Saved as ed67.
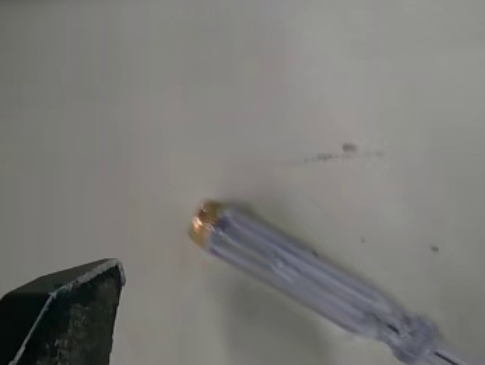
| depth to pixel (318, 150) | 15.6cm |
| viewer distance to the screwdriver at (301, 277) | 14.2cm |
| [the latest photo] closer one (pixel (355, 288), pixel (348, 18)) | pixel (355, 288) |
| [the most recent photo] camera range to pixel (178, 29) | 16.7cm |
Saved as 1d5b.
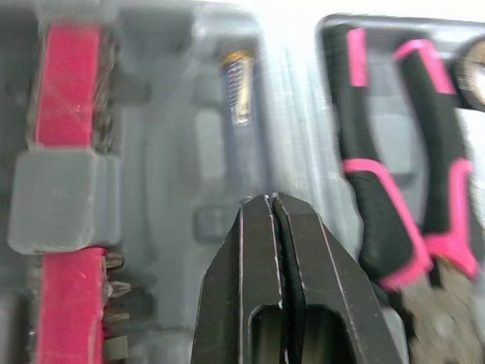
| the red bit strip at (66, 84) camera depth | 10.3cm |
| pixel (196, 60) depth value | 11.9cm |
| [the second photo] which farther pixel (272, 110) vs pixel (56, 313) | pixel (272, 110) |
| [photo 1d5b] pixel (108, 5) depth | 10.8cm |
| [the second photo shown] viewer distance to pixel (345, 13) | 12.4cm |
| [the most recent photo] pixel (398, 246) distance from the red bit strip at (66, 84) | 11.5cm |
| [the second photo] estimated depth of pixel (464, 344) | 9.8cm |
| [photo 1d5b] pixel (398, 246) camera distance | 10.0cm |
